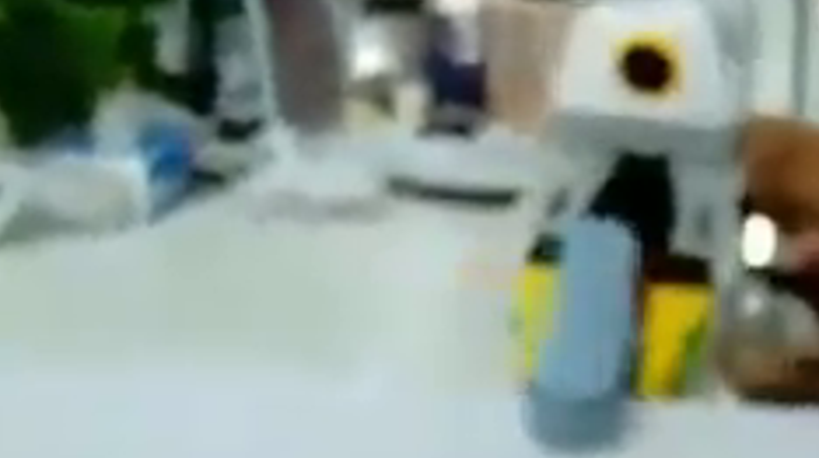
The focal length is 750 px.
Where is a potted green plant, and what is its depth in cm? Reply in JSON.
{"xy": [29, 12], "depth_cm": 44.4}
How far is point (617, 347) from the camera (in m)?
0.20
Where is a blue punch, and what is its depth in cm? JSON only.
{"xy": [579, 389], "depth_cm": 18.8}
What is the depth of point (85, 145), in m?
0.53
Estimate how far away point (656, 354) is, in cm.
23.4
